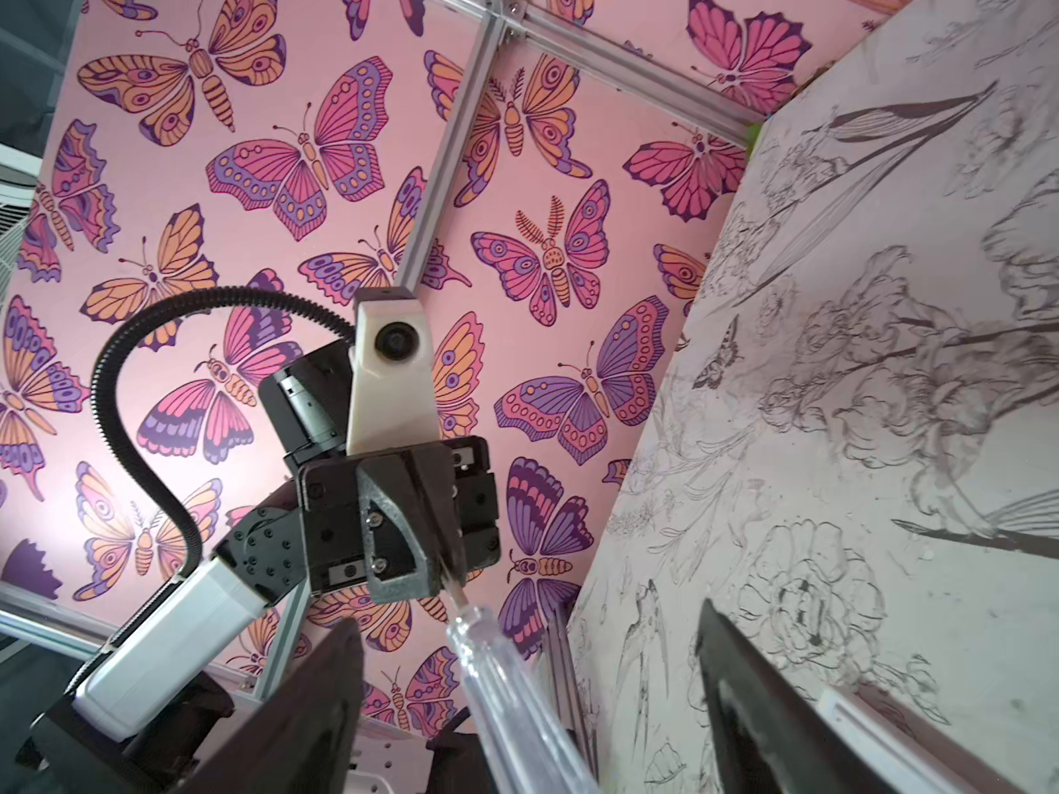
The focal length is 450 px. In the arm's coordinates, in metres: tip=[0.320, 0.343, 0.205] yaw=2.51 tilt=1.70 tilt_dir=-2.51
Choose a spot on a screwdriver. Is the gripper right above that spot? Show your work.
Screwdriver: at (502, 681)
Where the gripper would land: right of the picture
Gap right in the picture ≈ -0.018 m
Gap up in the picture ≈ 0.011 m
Picture right, in the arm's axes = (cos(yaw), sin(yaw)) = (cos(2.51), sin(2.51)) = (-0.807, 0.590)
Picture up, in the arm's axes = (-sin(yaw), cos(yaw)) = (-0.590, -0.807)
Move = gap right · picture right + gap up · picture up = -0.018 · (-0.807, 0.590) + 0.011 · (-0.590, -0.807) = (0.008, -0.019) m
New position = tip + move = (0.320, 0.343) + (0.008, -0.019) = (0.328, 0.324) m
Length of the move = √(0.008² + (-0.019)²) = 0.021 m
Lined up (within 0.02 m)? 0.021 ≥ 0.02, so no
